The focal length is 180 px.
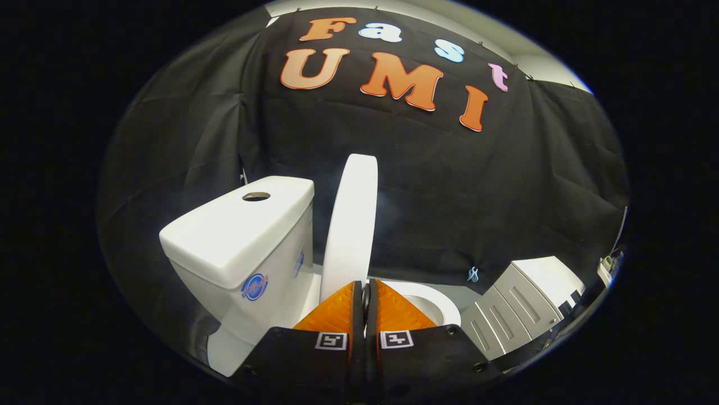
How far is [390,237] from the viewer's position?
122.0 cm

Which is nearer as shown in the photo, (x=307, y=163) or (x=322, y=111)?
(x=322, y=111)

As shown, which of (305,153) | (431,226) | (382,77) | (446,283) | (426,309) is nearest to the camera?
(426,309)

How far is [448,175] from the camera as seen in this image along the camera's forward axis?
0.992m

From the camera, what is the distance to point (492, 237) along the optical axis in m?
1.152

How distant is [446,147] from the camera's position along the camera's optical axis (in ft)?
3.008

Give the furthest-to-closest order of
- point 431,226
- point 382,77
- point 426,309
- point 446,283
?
point 446,283 → point 431,226 → point 382,77 → point 426,309

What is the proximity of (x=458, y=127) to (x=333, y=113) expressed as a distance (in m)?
0.714

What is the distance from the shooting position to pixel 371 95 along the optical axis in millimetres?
788

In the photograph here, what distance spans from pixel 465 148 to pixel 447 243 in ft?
2.562

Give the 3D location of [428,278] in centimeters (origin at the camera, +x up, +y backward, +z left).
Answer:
(-73.2, -141.2, -56.2)

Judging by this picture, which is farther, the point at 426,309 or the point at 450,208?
the point at 450,208

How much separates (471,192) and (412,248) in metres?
0.622

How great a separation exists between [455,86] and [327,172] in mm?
994

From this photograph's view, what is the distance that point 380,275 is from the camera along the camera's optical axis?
1414 mm

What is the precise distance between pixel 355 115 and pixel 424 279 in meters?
1.531

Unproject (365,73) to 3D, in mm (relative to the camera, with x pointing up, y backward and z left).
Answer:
(823, -717, -4)

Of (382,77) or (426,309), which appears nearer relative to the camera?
(426,309)

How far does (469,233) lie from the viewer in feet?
3.816

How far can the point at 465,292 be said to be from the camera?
133.3 centimetres

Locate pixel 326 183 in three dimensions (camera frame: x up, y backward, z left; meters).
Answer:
(0.151, -1.050, 0.225)

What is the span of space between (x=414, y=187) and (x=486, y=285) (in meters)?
1.410

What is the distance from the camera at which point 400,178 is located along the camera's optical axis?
1.021 m
